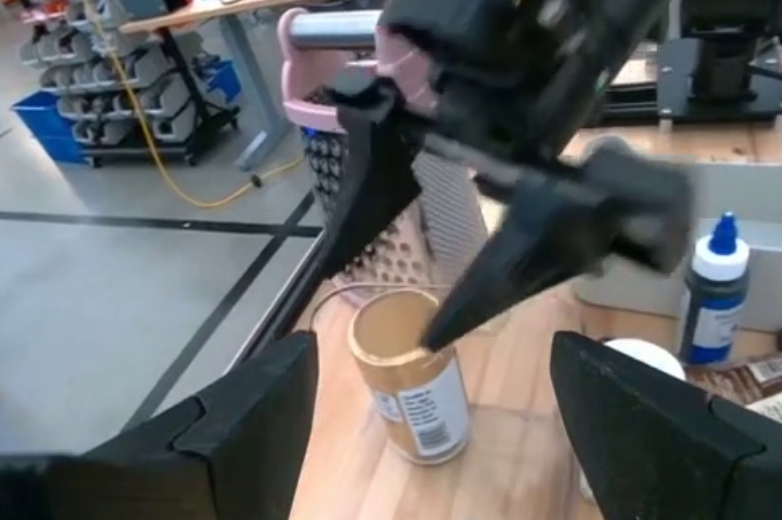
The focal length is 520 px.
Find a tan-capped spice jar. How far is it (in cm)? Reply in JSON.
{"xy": [411, 377], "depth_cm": 28.3}
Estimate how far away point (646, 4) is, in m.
0.22
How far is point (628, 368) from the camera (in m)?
0.08
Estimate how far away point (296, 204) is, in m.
2.31
